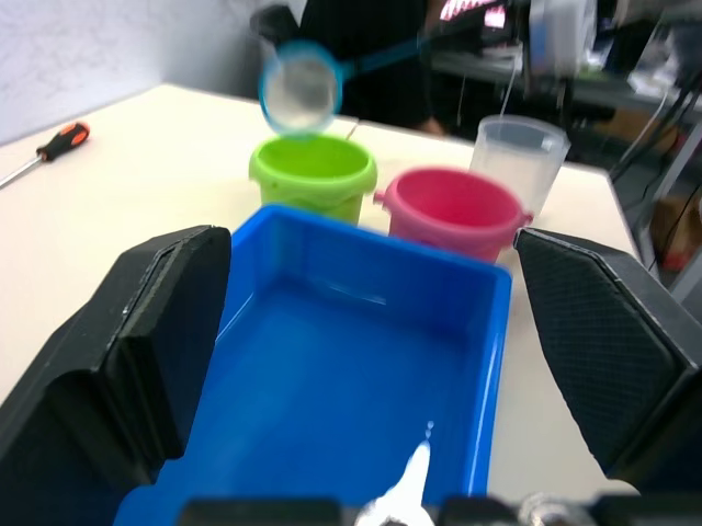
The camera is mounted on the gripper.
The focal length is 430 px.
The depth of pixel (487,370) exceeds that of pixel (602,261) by 169 millimeters.
